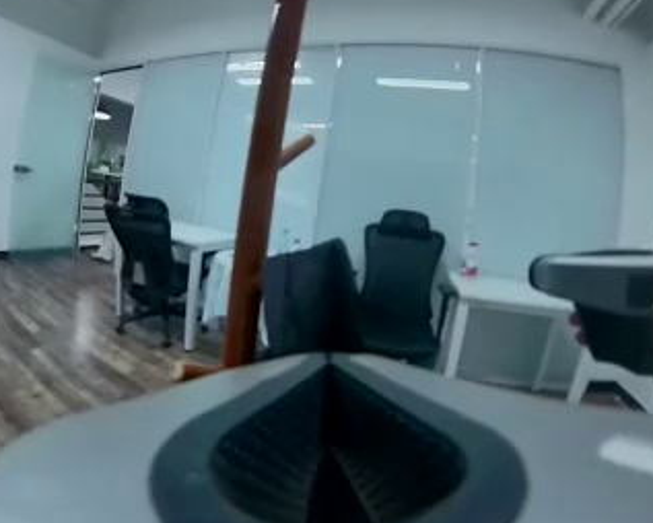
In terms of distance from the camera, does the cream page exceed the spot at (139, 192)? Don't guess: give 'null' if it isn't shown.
null
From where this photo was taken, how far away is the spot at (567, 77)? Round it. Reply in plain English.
The z-distance from the camera to the spot at (567, 77) is 1.8 m.
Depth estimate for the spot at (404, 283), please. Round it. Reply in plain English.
The camera's distance to the spot at (404, 283) comes out to 2.1 m.
